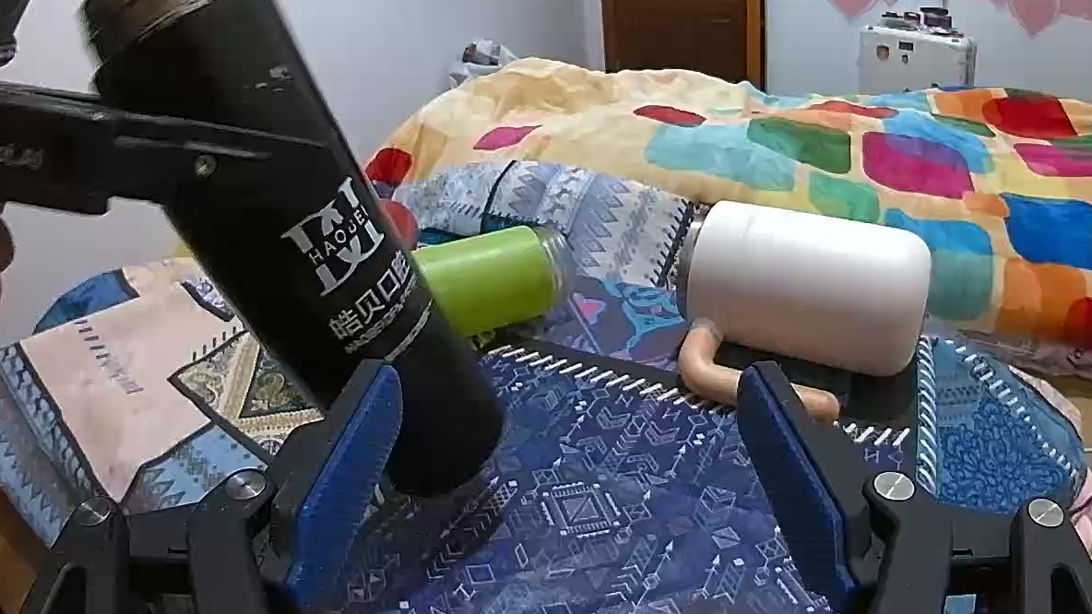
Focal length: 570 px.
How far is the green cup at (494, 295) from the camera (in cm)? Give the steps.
Real size ≈ 6.3 cm
Opposite edges: (482, 234), (502, 330)
Size in the image = sqrt((502 - 482)^2 + (330 - 234)^2) = 98 px
Distance = focal length * real size / size in the image = 570 * 6.3 / 98 = 36.6 cm
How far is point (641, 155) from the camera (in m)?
0.68
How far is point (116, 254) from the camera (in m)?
1.06
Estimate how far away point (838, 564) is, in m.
0.06
